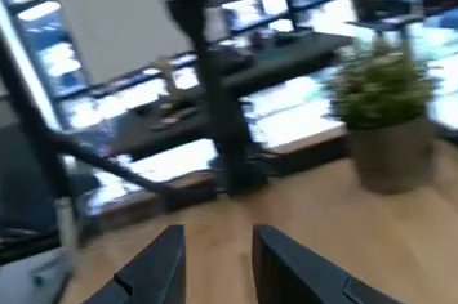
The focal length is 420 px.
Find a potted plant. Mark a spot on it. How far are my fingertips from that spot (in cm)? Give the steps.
Where the fingertips would meet: pixel (225, 242), depth ≈ 10.9 cm
Potted plant: pixel (379, 86), depth ≈ 59.2 cm
Forward = object depth - fingertip depth = 59.2 - 10.9 = 48.3 cm
Right of the fingertips ≈ 26.6 cm
Down from the fingertips ≈ -13.8 cm
Straight-line distance = √(forward² + right² + down²) = √(48.3² + 26.6² + (-13.8)²) = 56.8 cm
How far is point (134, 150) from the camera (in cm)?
123.2
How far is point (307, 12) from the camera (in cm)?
311.1
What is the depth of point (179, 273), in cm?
8.0
